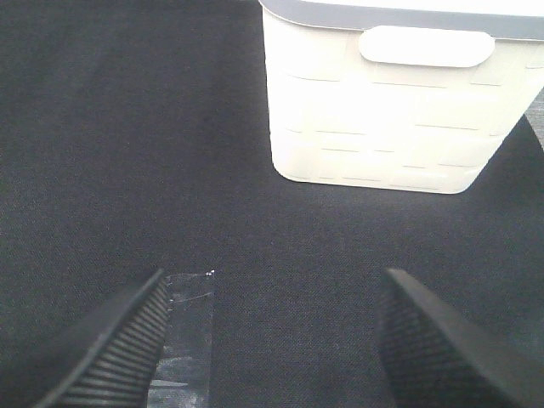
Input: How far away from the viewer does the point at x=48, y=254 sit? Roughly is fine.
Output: 15 inches
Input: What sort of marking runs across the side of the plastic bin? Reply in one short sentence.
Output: Short horizontal lines run across its side.
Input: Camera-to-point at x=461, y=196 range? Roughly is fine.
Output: 18 inches
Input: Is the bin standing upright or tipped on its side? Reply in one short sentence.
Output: The bin is standing upright.
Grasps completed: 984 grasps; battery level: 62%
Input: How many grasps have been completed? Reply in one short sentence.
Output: 984 grasps have been completed.
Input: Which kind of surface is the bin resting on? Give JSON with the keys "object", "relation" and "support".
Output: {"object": "bin", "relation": "on", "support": "black surface"}
